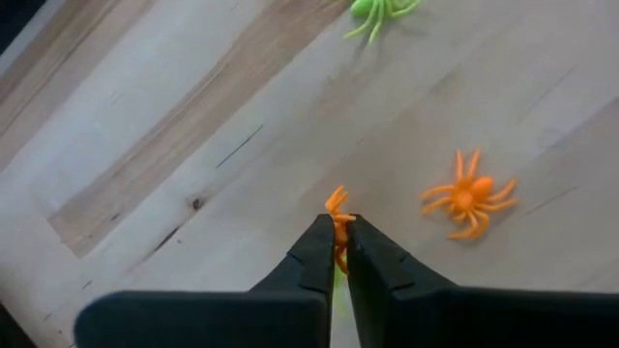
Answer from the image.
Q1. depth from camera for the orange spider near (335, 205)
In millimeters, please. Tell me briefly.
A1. Seen from the camera, the orange spider near (335, 205) lies at a depth of 123 mm.

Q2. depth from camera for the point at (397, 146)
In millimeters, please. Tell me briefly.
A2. Seen from the camera, the point at (397, 146) lies at a depth of 118 mm.

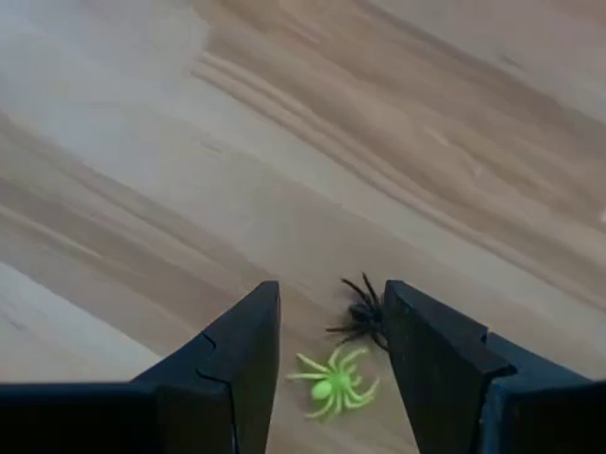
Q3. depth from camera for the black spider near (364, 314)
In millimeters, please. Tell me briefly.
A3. Seen from the camera, the black spider near (364, 314) lies at a depth of 161 mm.

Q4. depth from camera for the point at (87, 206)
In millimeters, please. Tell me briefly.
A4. Seen from the camera, the point at (87, 206) lies at a depth of 166 mm.

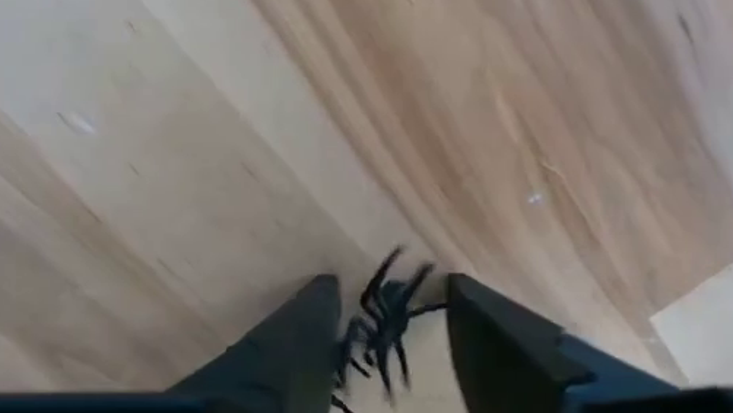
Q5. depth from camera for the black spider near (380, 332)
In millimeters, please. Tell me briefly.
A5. Seen from the camera, the black spider near (380, 332) lies at a depth of 109 mm.

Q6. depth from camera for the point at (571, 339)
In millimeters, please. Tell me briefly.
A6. Seen from the camera, the point at (571, 339) lies at a depth of 74 mm.

